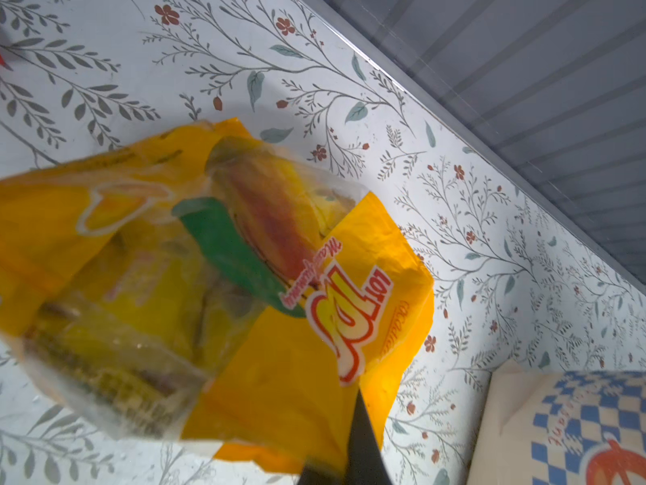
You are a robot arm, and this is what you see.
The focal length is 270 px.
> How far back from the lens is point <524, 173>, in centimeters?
Point <524, 173> sits about 41.0 cm away.
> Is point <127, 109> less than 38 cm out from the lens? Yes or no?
yes
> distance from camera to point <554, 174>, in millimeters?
About 390 mm.
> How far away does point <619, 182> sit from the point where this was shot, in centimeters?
36.1 cm from the camera.
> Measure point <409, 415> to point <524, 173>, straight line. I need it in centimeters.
Straight line: 38.3 cm.
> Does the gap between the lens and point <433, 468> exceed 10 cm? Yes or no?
yes
